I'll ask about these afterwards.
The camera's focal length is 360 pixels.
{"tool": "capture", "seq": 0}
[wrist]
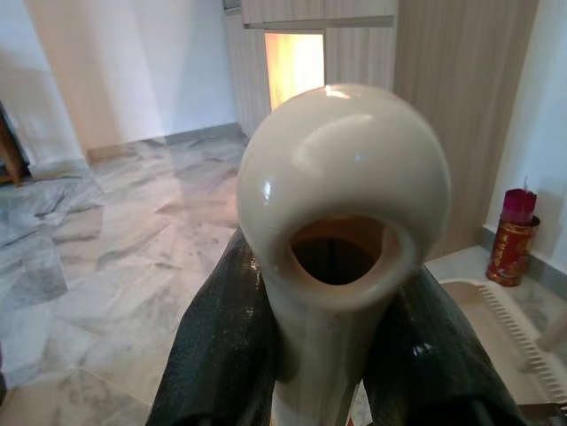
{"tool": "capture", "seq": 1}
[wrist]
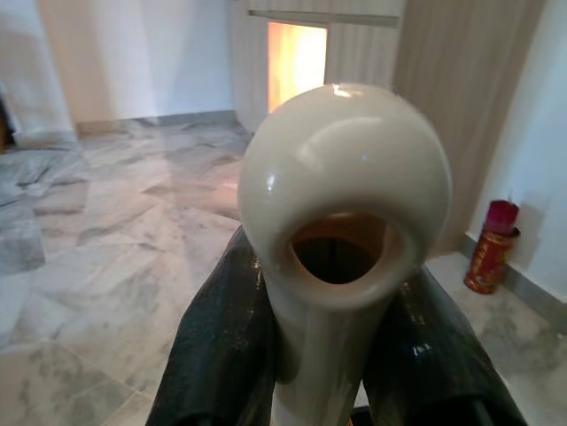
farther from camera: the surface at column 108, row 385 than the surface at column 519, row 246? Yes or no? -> no
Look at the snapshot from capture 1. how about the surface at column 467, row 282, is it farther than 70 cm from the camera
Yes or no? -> yes
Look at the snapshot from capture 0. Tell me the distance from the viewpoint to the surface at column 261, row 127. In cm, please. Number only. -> 5.5
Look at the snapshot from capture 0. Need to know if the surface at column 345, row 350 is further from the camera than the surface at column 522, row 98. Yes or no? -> no
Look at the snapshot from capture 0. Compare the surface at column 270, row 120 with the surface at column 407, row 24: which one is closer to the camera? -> surface at column 270, row 120
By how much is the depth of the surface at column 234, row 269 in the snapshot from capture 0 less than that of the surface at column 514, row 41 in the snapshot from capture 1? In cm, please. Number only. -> 89.8
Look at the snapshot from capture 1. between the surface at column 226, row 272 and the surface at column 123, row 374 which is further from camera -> surface at column 123, row 374
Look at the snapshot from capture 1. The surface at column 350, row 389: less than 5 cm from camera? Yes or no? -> no
